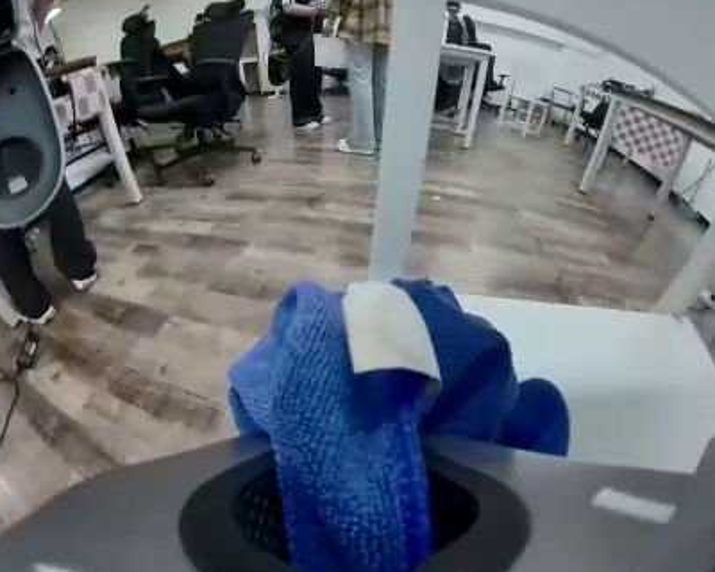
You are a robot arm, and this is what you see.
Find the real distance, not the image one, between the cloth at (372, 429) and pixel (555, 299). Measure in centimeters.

Looks like 100.9 centimeters.

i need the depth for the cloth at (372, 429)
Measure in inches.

Maybe 2.7 inches.

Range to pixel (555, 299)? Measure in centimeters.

Maybe 81.8 centimeters.

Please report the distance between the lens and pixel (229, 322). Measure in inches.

Roughly 27.7 inches.

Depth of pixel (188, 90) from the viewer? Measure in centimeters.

It's roughly 131.6 centimeters from the lens.

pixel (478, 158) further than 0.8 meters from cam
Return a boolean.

true

